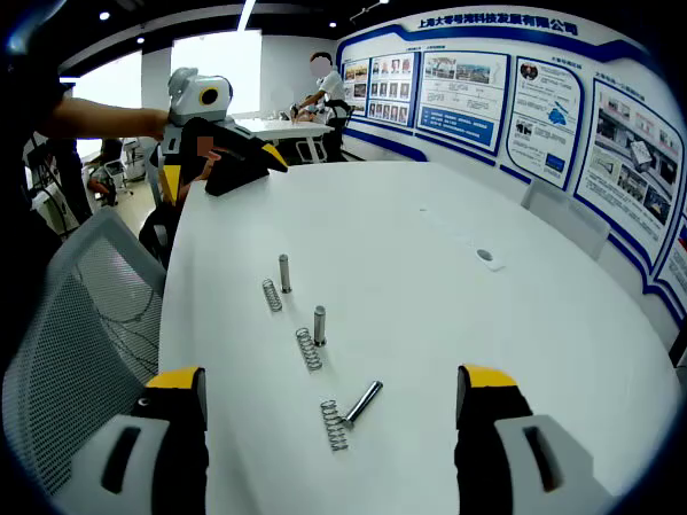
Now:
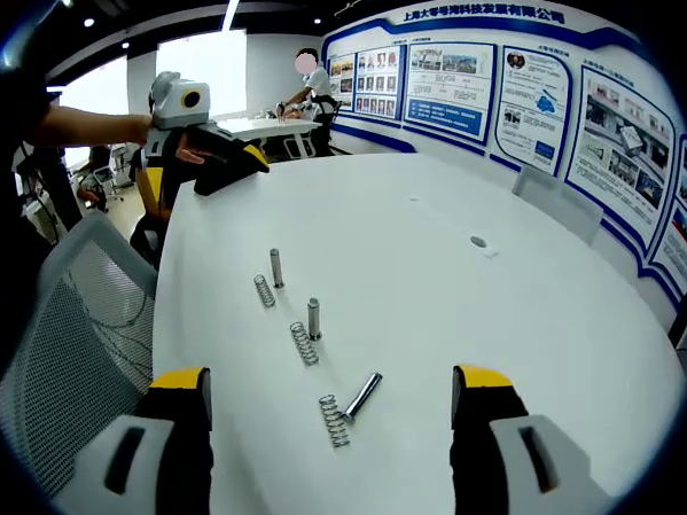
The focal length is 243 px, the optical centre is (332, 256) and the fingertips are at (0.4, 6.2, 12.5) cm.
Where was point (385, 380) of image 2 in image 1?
[385, 388]
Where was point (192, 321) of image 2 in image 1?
[199, 322]
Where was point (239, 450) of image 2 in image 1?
[234, 450]
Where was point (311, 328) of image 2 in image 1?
[316, 334]
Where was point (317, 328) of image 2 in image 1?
[322, 335]
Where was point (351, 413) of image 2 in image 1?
[351, 419]
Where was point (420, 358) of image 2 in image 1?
[421, 367]
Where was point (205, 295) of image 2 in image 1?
[214, 296]
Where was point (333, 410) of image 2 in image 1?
[333, 414]
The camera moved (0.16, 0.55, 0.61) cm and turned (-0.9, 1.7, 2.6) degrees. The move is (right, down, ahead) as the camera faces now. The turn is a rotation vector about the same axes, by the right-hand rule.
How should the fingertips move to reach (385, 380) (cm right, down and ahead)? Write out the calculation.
Match in image 1: (385, 388)
Lens distortion: too large to triangulate
Depth by eye ≈ 22.1 cm
Right of the camera ≈ 5.5 cm
Down from the camera ≈ 12.7 cm
From the fingertips = (right, down, depth) − fingertips = (5.5, 12.7, 22.1) − (0.4, 6.2, 12.5) = (5.1, 6.5, 9.6) cm
Between the fingers? no
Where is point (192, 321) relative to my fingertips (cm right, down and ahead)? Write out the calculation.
Match in image 1: (199, 322)
Lens distortion: too large to triangulate
Depth by eye ≈ 26.7 cm
Right of the camera ≈ -18.0 cm
Down from the camera ≈ 8.4 cm
From the fingertips = (right, down, depth) − fingertips = (-18.0, 8.4, 26.7) − (0.4, 6.2, 12.5) = (-18.4, 2.2, 14.2) cm
Between the fingers? no
